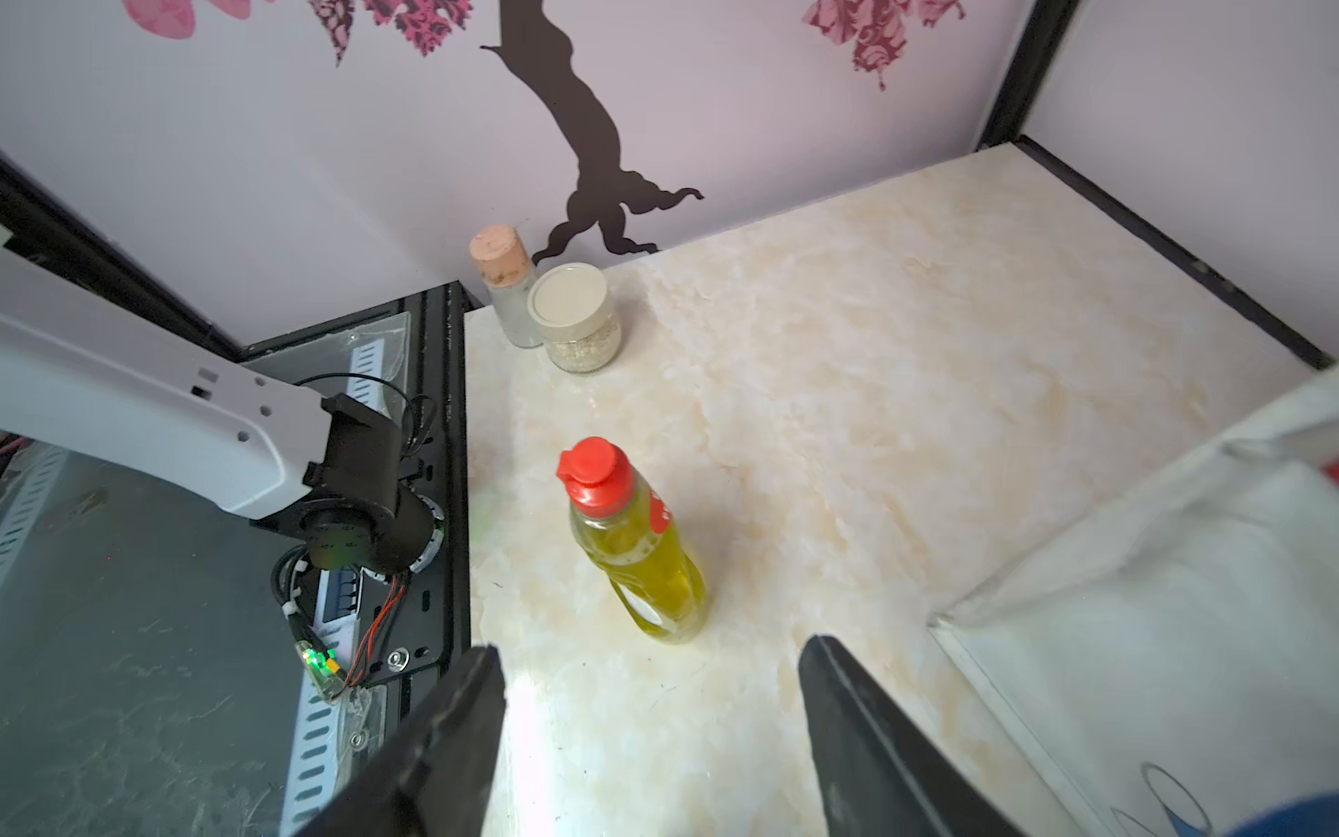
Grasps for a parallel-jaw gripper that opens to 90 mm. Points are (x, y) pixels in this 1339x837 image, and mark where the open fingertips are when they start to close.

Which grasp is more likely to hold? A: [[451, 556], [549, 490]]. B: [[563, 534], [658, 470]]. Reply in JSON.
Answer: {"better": "B", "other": "misses"}

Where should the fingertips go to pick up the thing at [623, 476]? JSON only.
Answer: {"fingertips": [[562, 546], [665, 466]]}

